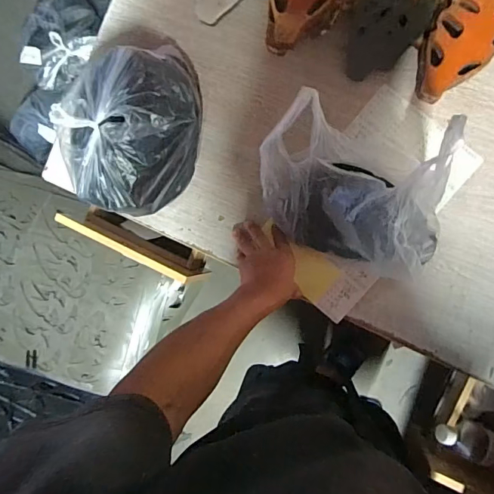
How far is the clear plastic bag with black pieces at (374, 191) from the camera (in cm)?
56.5
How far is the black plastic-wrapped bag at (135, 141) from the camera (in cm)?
68.3
